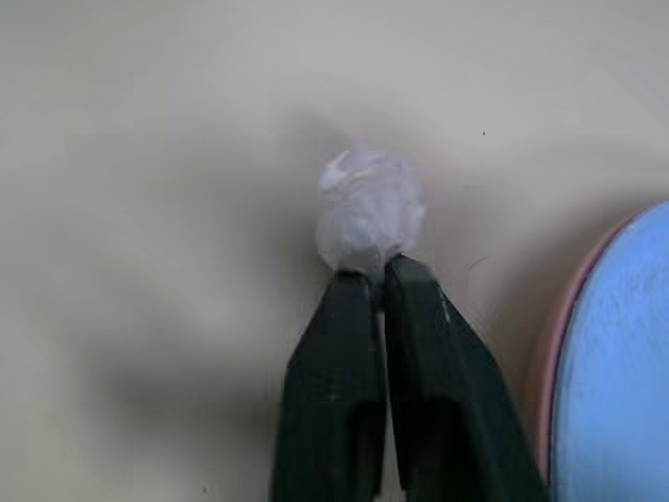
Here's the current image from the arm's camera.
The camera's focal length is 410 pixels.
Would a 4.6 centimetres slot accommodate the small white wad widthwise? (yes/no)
yes
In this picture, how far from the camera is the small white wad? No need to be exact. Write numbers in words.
nine centimetres
